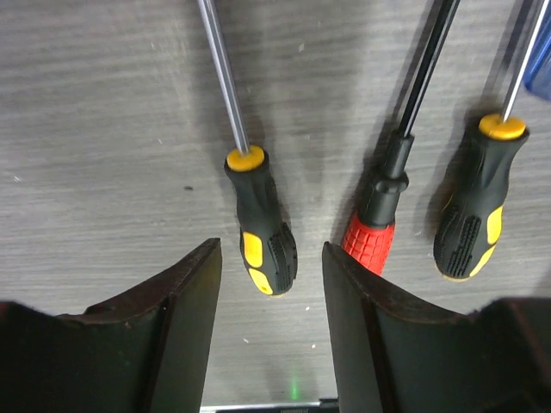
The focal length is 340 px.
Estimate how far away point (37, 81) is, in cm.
11.5
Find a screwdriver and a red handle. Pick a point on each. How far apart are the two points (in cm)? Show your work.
Screwdriver: pixel (267, 241), depth ≈ 14.7 cm
Red handle: pixel (368, 244), depth ≈ 15.4 cm
Difference across the image ≈ 4.6 cm
Depth difference = 15.4 - 14.7 = 0.7 cm
Straight-line distance = √(difference across the image² + depth difference²) = √(4.6² + 0.7²) = 4.7 cm
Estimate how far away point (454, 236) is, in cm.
14.8
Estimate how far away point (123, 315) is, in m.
0.067
